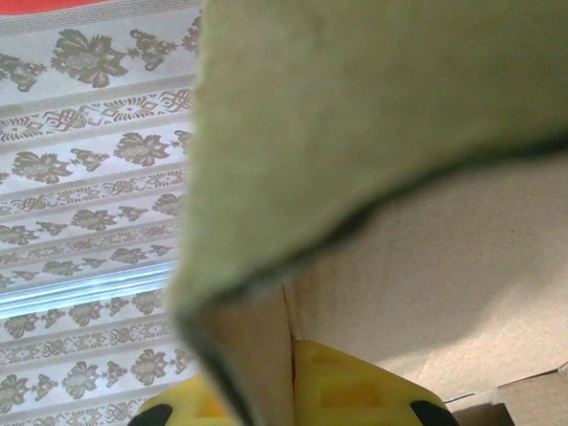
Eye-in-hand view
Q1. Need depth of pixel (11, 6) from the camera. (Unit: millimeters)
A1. 326 mm

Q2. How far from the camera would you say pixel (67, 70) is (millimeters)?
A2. 388 mm

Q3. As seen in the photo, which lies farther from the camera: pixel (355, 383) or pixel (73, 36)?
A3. Pixel (73, 36)

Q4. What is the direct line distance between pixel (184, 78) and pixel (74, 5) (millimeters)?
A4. 121 mm

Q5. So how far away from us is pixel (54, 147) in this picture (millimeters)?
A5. 473 mm

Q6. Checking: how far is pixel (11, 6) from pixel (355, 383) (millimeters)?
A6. 416 mm

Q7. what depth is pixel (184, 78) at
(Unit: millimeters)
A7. 423 mm

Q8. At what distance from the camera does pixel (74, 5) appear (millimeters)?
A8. 335 mm

